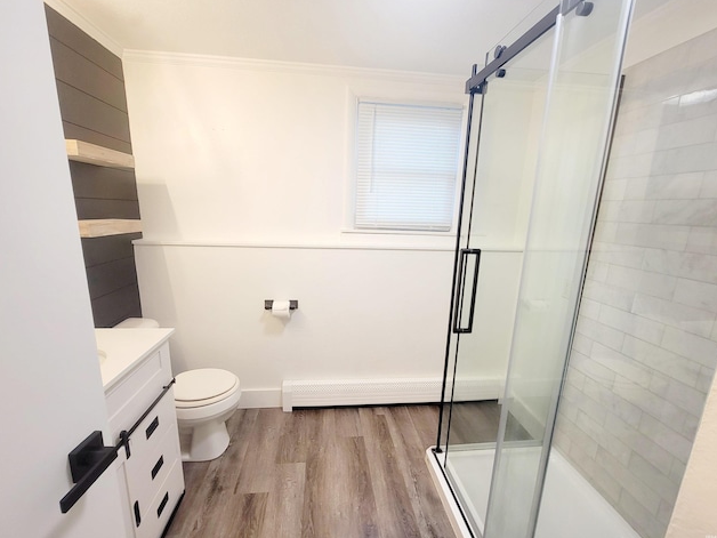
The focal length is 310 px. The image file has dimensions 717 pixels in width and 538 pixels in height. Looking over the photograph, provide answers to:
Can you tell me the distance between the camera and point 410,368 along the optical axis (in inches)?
96.0

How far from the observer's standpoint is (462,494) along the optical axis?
158 centimetres

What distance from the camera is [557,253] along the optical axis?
3.59 feet

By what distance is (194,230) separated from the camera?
6.82 ft

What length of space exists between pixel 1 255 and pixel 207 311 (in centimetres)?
179

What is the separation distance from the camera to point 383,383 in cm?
239

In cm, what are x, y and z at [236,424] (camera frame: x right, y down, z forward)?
(-85, 109, 215)

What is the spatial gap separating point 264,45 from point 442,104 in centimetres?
119

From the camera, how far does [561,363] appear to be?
41.6 inches

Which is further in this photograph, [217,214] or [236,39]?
[217,214]

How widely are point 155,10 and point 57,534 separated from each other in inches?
78.5

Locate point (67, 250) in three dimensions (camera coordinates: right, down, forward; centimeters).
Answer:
(-58, -4, 61)

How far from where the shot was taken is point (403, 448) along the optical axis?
199 cm

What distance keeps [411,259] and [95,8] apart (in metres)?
2.18

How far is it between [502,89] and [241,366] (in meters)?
2.39

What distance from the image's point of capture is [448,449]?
182 cm

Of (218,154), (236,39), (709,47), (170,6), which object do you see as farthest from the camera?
(218,154)

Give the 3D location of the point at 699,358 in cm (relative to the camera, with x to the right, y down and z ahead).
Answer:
(129, 34, 116)

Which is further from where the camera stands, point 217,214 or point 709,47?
point 217,214

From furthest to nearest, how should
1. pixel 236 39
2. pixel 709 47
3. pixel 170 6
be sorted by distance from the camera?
1. pixel 236 39
2. pixel 170 6
3. pixel 709 47

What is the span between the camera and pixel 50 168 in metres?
0.57

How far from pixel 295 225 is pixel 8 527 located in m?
1.81

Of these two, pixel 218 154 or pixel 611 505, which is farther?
pixel 218 154
